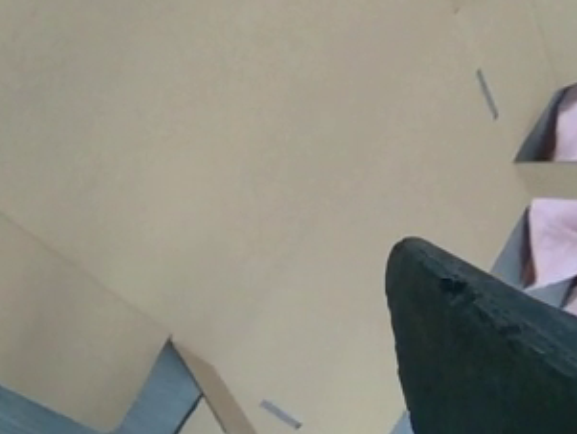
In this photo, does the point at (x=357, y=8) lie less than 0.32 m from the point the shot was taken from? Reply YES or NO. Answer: NO
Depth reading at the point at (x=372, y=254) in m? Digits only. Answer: 0.553
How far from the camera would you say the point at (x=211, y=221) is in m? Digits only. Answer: 0.415
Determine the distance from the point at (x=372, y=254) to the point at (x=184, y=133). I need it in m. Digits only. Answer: 0.212
